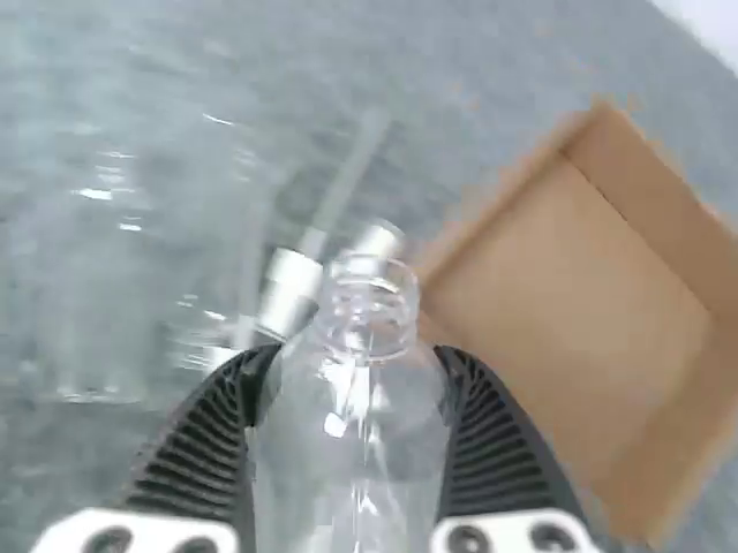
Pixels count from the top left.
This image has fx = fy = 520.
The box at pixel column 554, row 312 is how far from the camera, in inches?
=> Its depth is about 13.4 inches.
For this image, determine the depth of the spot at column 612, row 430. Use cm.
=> Looks like 32.7 centimeters.
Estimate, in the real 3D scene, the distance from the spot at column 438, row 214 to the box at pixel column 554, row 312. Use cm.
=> I get 10.1 centimeters.
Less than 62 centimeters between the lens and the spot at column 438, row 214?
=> yes
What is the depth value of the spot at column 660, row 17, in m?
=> About 0.411 meters.
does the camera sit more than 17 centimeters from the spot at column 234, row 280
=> yes
